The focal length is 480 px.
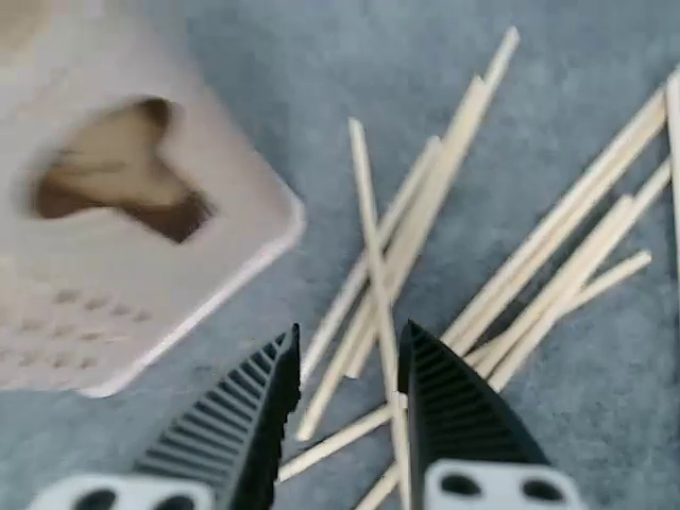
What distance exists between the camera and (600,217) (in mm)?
187

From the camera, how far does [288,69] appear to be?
21.0 cm

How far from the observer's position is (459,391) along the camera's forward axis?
97mm

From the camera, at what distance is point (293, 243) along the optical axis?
0.682ft

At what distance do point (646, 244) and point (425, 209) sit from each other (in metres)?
0.083

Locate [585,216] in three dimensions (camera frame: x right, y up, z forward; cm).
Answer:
(9.9, 1.3, 18.7)

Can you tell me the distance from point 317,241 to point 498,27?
4.48 inches

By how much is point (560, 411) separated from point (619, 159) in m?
0.098

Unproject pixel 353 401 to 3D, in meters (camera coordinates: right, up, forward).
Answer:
(0.009, -0.062, 0.198)

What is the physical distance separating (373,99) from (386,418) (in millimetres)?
132

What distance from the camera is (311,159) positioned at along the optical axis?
20.9cm

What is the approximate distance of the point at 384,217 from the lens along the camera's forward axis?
0.201 m

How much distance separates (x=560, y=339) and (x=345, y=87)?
0.134 metres

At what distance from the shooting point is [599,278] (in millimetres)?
184

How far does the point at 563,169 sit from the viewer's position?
19.2 centimetres

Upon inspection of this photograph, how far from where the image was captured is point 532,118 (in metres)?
0.194

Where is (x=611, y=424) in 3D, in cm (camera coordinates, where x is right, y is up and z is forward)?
(10.5, -6.5, 18.1)

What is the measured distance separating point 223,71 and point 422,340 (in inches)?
6.12
